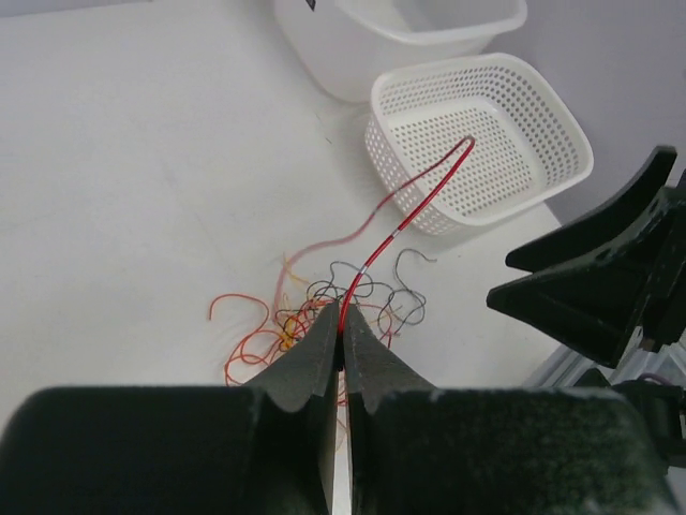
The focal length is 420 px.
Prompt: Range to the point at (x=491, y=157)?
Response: That's 67.1cm.

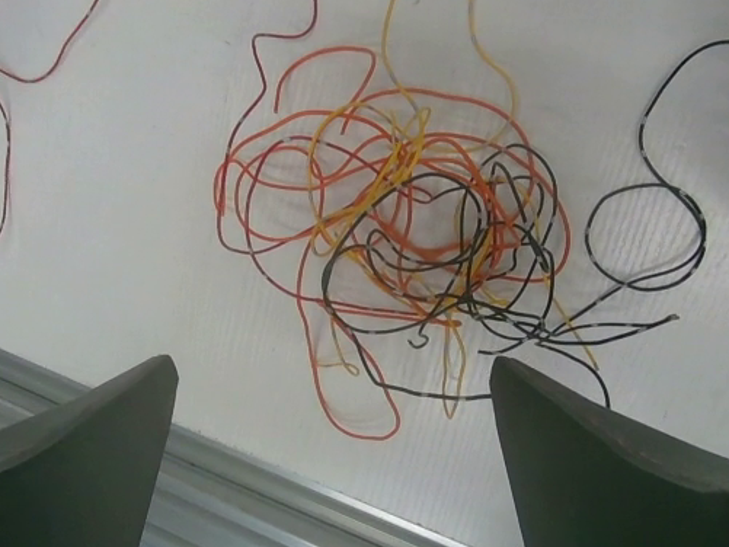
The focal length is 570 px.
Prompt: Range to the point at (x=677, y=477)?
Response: That's 7.2cm.

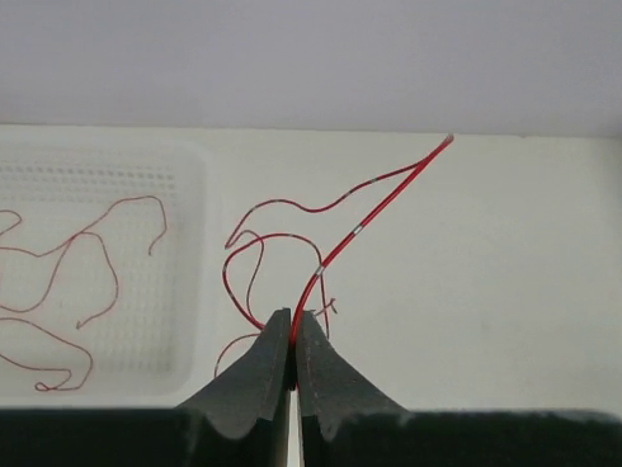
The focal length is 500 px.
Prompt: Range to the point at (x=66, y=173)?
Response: That's 52.2cm.

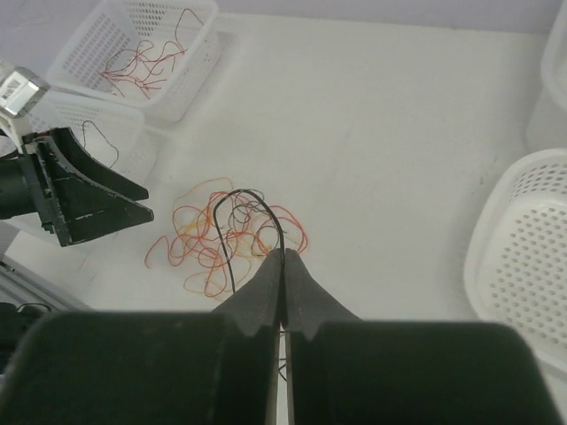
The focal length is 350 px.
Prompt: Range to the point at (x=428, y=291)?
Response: That's 46.5cm.

